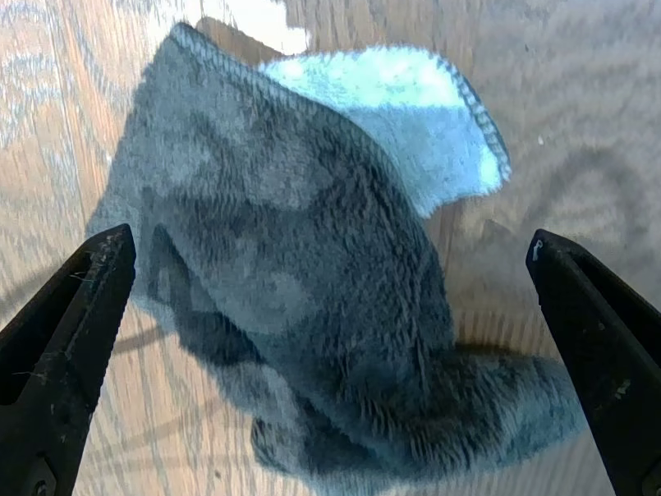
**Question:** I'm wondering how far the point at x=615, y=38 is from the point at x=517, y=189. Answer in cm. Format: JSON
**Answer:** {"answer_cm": 4.7}

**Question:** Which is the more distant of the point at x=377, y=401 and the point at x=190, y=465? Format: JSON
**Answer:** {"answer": "point at x=190, y=465"}

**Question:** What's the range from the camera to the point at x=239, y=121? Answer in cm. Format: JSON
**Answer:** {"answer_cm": 10.7}

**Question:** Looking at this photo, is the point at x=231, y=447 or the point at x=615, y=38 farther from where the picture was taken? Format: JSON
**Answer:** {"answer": "point at x=231, y=447"}

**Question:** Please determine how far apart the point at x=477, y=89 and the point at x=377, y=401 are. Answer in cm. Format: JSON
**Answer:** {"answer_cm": 9.6}

